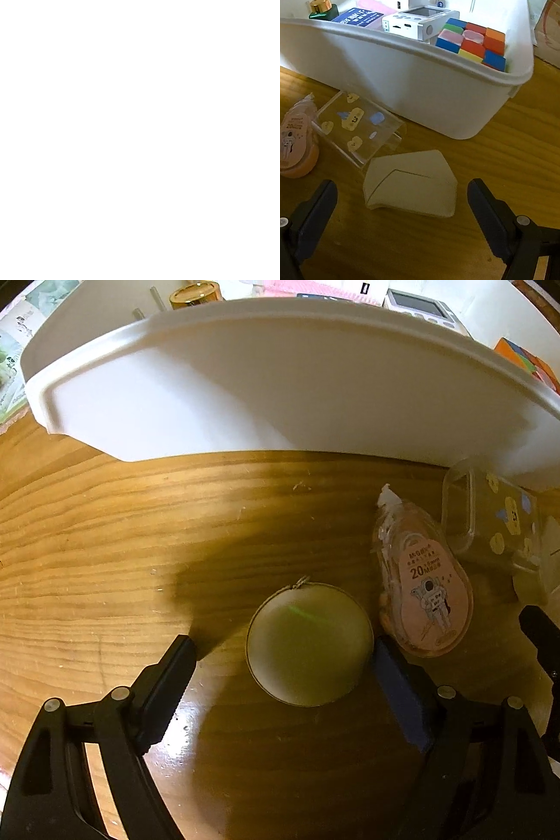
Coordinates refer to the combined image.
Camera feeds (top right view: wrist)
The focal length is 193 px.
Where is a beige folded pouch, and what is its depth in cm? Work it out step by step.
Pixel: (411, 184)
Opposite edges: (365, 175), (456, 186)
Size in pixels = √((456 − 365)² + (186 − 175)²) = 92 px
Real size ≈ 5.8 cm
Distance = focal length × real size ÷ size in pixels = 193 × 5.8 ÷ 92 = 12.2 cm
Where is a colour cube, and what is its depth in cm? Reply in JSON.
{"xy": [472, 43], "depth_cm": 12.7}
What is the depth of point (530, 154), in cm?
14.7
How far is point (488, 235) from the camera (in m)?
0.08
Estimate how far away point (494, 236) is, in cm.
7.2
